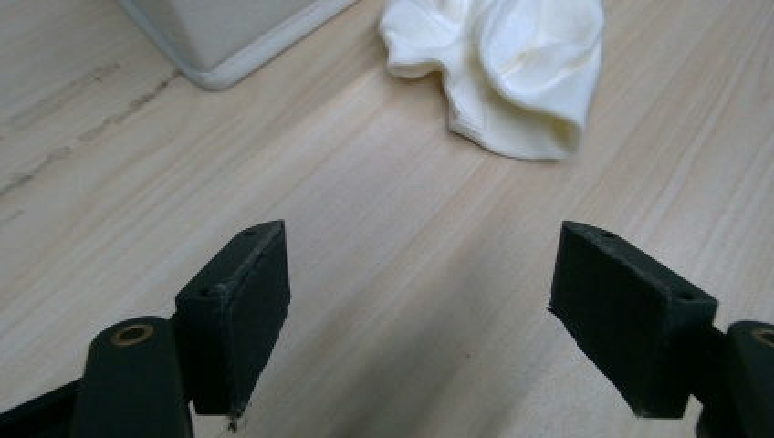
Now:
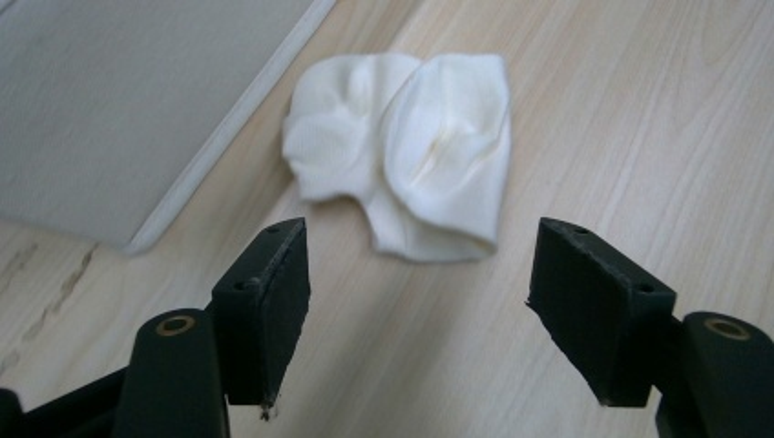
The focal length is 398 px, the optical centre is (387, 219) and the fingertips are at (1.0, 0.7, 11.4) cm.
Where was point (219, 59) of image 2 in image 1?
out of view
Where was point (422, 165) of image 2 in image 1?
[511, 66]
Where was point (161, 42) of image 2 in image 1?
out of view
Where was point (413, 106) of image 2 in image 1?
[511, 10]
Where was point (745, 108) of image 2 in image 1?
out of view
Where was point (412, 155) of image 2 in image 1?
[505, 50]
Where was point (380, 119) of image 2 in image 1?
[476, 20]
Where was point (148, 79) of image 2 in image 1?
out of view
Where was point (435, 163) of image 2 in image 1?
[523, 66]
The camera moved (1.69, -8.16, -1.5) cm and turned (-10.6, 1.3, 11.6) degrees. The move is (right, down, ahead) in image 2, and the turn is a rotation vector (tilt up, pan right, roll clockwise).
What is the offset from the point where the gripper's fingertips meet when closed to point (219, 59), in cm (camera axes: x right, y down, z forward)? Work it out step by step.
Match in image 1: out of view, so can't triangulate
Depth ≈ 15.1 cm
Right of the camera = (x - centre x) * depth / focal length = (219 - 387) * 15.1 / 398 = -6.4 cm
Down from the camera = (y - centre y) * depth / focal length = (59 - 219) * 15.1 / 398 = -6.1 cm
From the fingertips = (right, down, depth) - fingertips = (-6.4, -6.1, 15.1) - (1.0, 0.7, 11.4) = (-7.4, -6.8, 3.7) cm
Is that point where the fingertips would close? no
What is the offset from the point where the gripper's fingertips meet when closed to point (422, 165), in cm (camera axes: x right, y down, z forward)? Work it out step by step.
Match in image 1: (511, 66)
Lens distortion: small
Without the rotation = (511, 66) rotated by (10.6, -1.3, -11.6) degrees = (469, -48)
Shift in y = -48 - 165 = -213 px
Pixels from centre = -48 - 219 = -267 px
Depth = (focal length * move down - pixels from centre * move ahead) / shift = (398 * (-8.16) - (-267) * (-1.5)) / (-213) = (-3247.68 - 400.5) / (-213) = -3648.18 / (-213) = 17.1 cm
Right of the camera = (x - centre x) * depth / focal length = (422 - 387) * 17.1 / 398 = 1.5 cm
Down from the camera = (y - centre y) * depth / focal length = (165 - 219) * 17.1 / 398 = -2.3 cm
From the fingertips = (right, down, depth) - fingertips = (1.5, -2.3, 17.1) - (1.0, 0.7, 11.4) = (0.5, -3.0, 5.7) cm
Is that point where the fingertips would close? no
